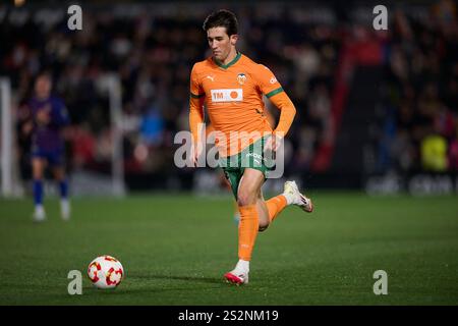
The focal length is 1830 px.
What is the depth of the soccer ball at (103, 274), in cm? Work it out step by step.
Edges: (87, 272), (124, 272)
Real size: about 32.3 cm
Size in the image = 124 - 87 = 37 px
Distance from the camera = focal length * real size / size in the image = 1830 * 32.3 / 37 = 1597.5 cm
